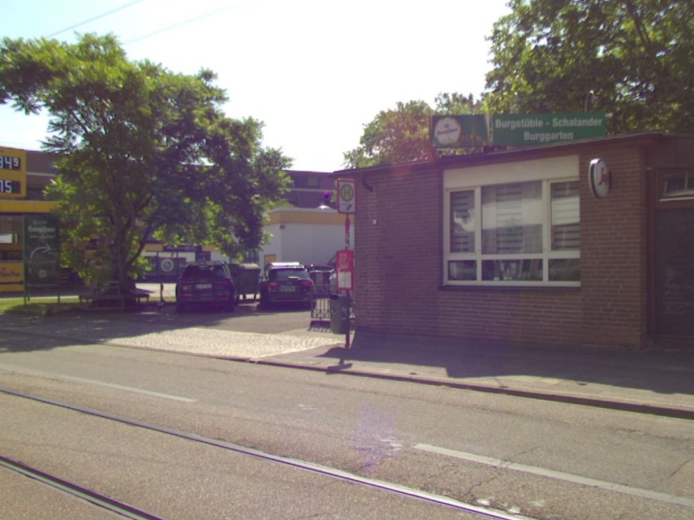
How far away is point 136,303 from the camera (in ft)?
75.4

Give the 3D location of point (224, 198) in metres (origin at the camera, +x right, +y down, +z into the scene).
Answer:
(-3.94, -1.91, 21.34)

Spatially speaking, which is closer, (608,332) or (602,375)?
(602,375)

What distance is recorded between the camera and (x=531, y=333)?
12051mm

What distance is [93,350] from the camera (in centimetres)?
1332

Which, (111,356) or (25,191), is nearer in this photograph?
(111,356)

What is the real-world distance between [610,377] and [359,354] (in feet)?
14.1

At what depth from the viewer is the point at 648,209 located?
11111mm

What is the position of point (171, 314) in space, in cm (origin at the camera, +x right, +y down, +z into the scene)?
(-592, 178, 2233)

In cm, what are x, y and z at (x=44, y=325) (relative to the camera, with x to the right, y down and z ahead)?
(-869, 184, 1885)

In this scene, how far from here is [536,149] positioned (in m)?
11.7

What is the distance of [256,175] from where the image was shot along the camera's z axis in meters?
23.4

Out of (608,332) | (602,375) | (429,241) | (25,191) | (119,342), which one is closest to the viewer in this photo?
(602,375)

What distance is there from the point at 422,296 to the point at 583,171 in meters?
3.83

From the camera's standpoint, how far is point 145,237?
2339cm

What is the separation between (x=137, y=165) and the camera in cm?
2213

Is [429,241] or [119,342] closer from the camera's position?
[429,241]

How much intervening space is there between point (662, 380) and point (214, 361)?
6.90 metres

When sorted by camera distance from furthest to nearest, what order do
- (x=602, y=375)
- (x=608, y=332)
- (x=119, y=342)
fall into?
(x=119, y=342)
(x=608, y=332)
(x=602, y=375)

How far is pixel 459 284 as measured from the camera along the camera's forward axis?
13225mm

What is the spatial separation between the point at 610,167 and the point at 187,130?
18.0 meters

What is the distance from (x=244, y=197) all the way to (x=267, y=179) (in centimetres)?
248

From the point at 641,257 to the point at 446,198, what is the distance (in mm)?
3853
